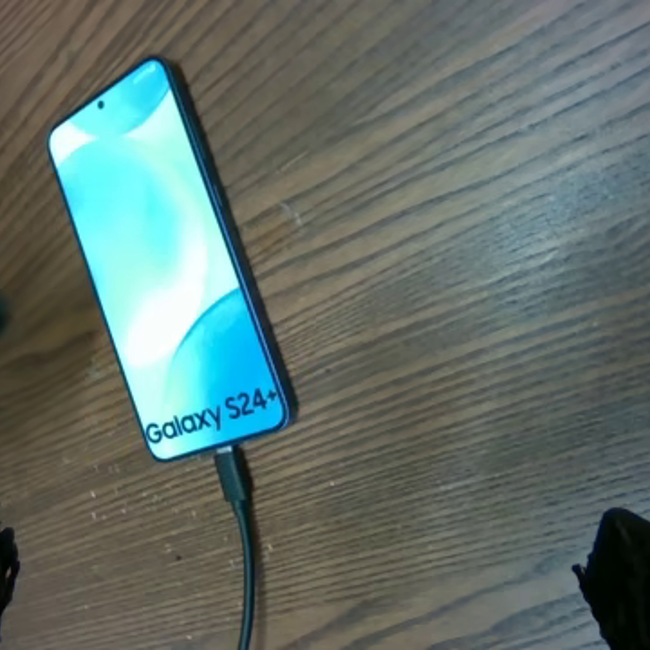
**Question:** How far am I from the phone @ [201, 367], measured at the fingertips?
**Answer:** 15.3 cm.

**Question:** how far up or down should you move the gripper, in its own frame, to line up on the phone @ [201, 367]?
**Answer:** Down by 4.5 cm.

